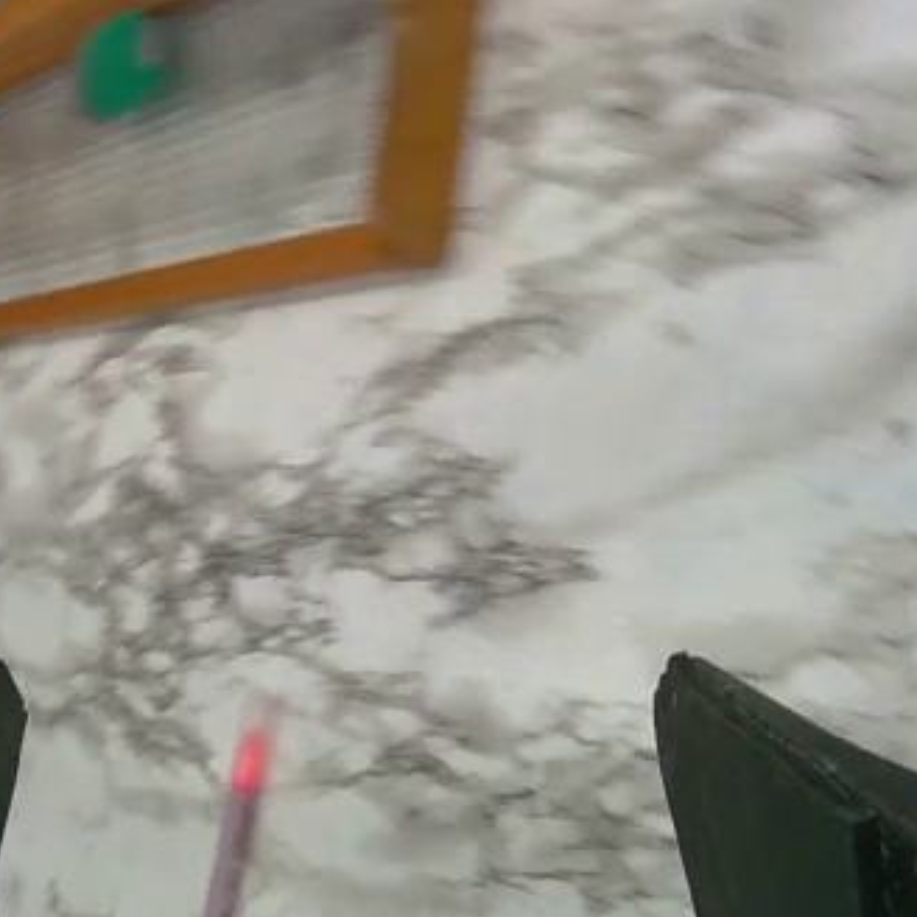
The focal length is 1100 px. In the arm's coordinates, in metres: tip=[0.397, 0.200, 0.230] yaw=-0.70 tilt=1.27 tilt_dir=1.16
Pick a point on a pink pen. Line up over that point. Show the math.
Pink pen: at (250, 761)
Spot straight below the gripper: (878, 770)
Gap right in the image ≈ -0.247 m
Gap up in the image ≈ 0.019 m
Image right, in the arm's axes = (cos(yaw), sin(yaw)) = (cos(-0.70), sin(-0.70)) = (0.765, -0.644)
Image up, in the arm's axes = (-sin(yaw), cos(yaw)) = (0.644, 0.765)
Move = gap right × image right + gap up × image up = -0.247 × (0.765, -0.644) + 0.019 × (0.644, 0.765) = (-0.177, 0.174) m
Target = tip + move = (0.397, 0.200) + (-0.177, 0.174) = (0.220, 0.374) m
Distance to move = √((-0.177)² + 0.174²) = 0.248 m
Lined up before the move (within 0.02 m)? 0.248 ≥ 0.02, so no
